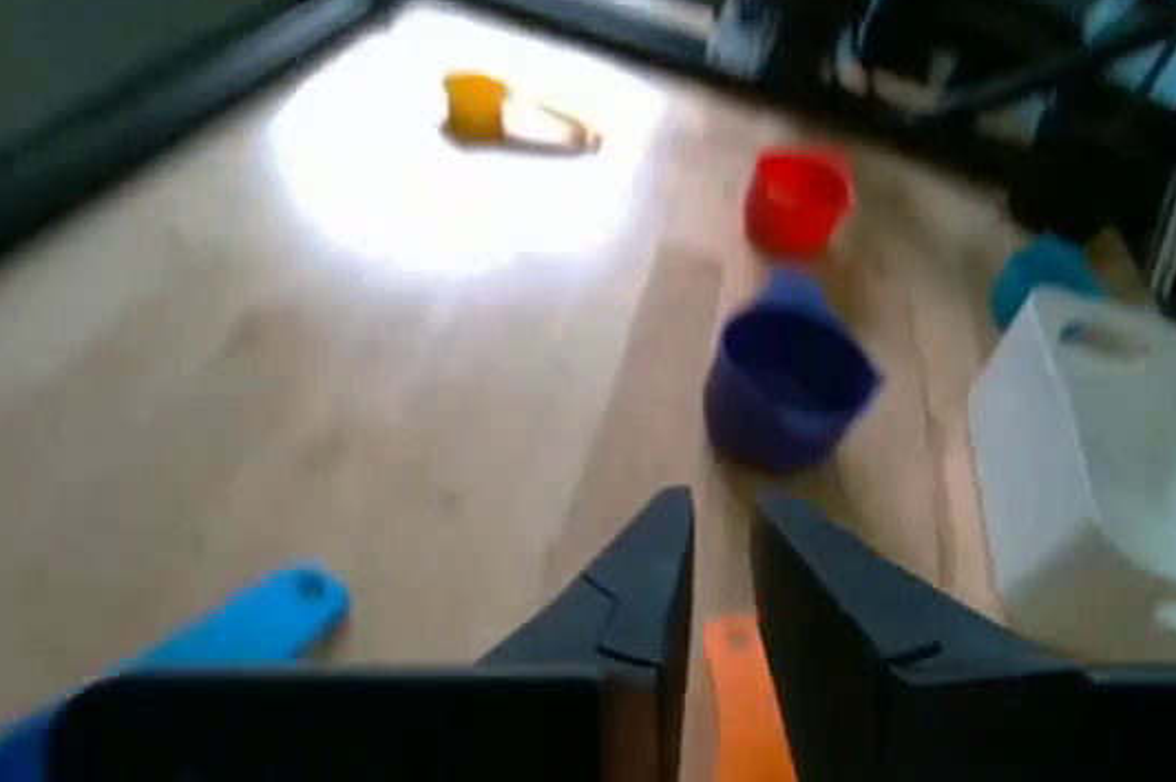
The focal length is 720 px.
Q1. What does the dark blue cup at pixel x=794, y=381 measure across?
A1. Around 8.1 centimetres

Q2. Quick check: width of the red cup at pixel x=799, y=188?
A2. Around 7.5 centimetres

Q3. Which object, the red cup at pixel x=799, y=188 or the dark blue cup at pixel x=794, y=381, has more distance to the camera?
A3. The red cup

Q4. Roughly how far is the red cup at pixel x=799, y=188 from the dark blue cup at pixel x=794, y=381 in the actual scene?
A4. Around 20.2 centimetres

